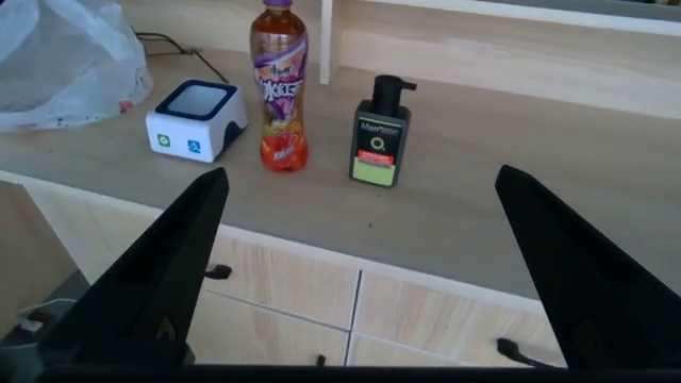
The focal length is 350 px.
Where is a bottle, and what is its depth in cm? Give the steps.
Position in the image: (281, 96)
Opposite edges: (258, 86), (303, 86)
Apparent span = 303 - 258 = 45 px
True span: about 5.0 cm
Depth = focal length * true span / apparent span = 350 * 5.0 / 45 = 38.9 cm
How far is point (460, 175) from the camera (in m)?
0.479
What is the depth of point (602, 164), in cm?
53.1
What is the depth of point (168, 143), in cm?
45.1
